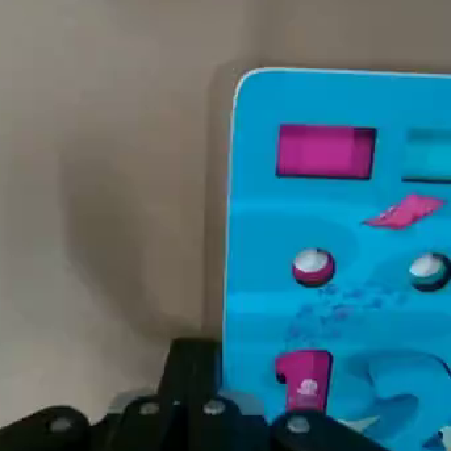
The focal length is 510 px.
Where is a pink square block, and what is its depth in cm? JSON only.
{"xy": [310, 149], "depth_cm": 12.9}
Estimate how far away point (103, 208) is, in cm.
14.3
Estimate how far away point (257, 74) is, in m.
0.122
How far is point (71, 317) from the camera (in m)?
0.155
